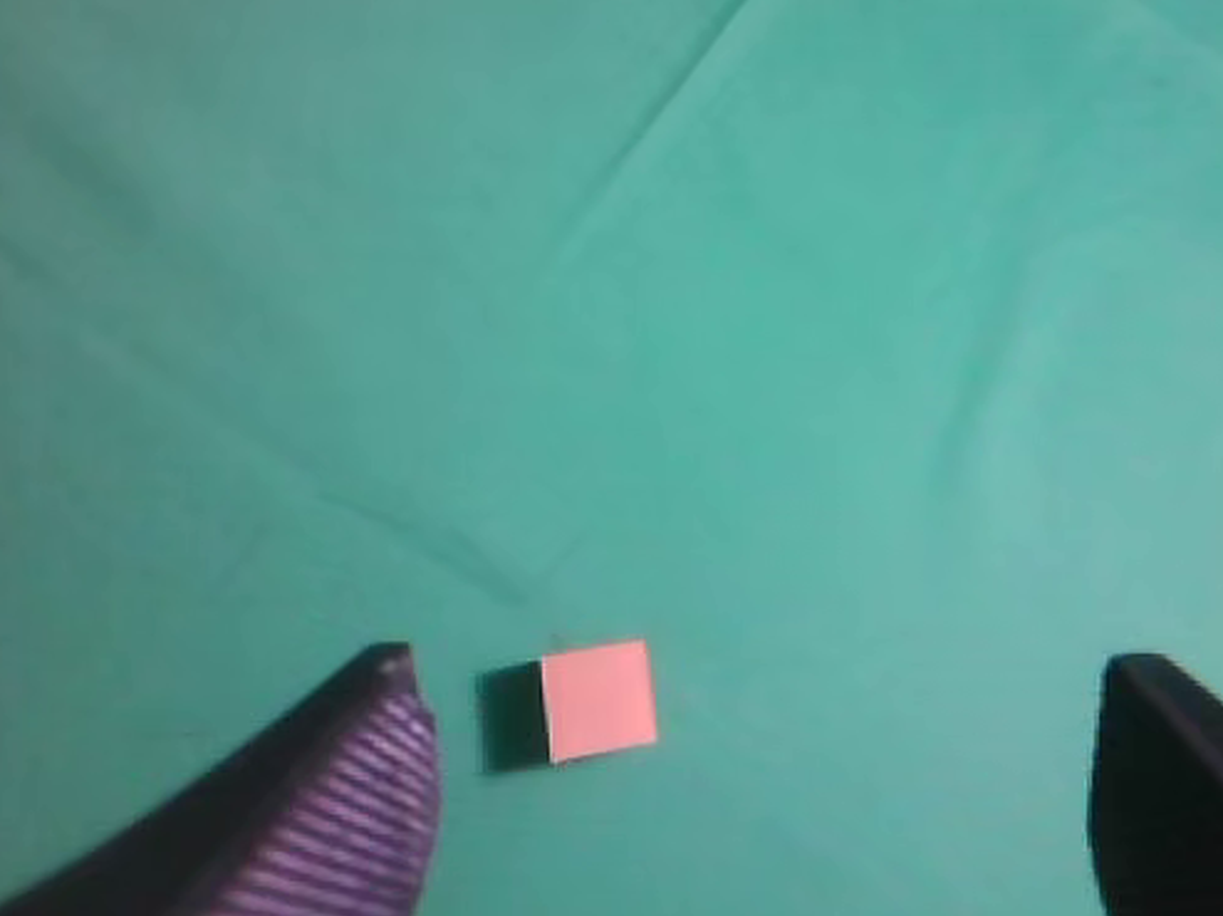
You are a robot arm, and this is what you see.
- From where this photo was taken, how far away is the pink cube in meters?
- About 0.349 m from the camera.
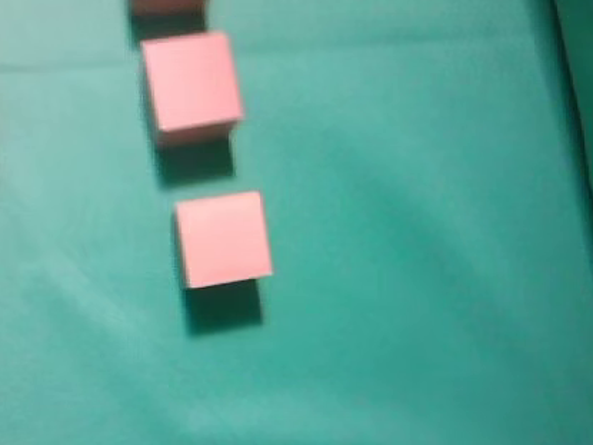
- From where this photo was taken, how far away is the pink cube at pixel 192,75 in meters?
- About 0.252 m from the camera.
